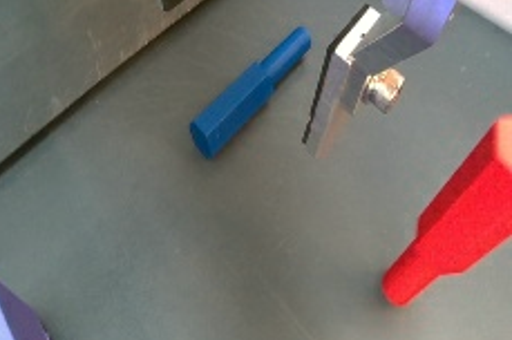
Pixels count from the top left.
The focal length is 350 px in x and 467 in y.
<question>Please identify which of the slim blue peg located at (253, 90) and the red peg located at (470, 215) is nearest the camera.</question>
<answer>red peg</answer>
